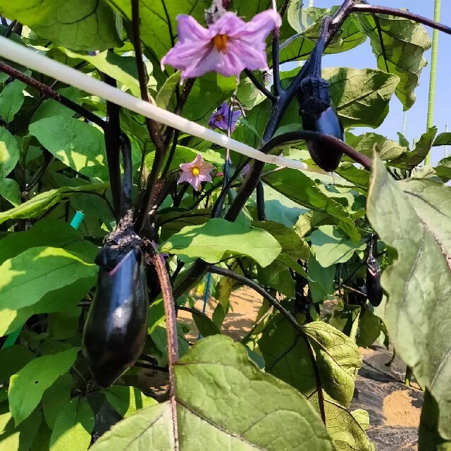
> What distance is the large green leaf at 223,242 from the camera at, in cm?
About 60.7 centimeters.
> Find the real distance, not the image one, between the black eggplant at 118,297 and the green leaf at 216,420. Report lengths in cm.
About 10.7 centimeters.
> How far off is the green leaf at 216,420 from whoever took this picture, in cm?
About 48.8 centimeters.
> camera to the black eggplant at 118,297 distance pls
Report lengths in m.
About 0.496 meters.
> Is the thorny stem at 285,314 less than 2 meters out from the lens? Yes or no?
Yes.
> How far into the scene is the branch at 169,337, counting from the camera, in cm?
About 51.8 centimeters.
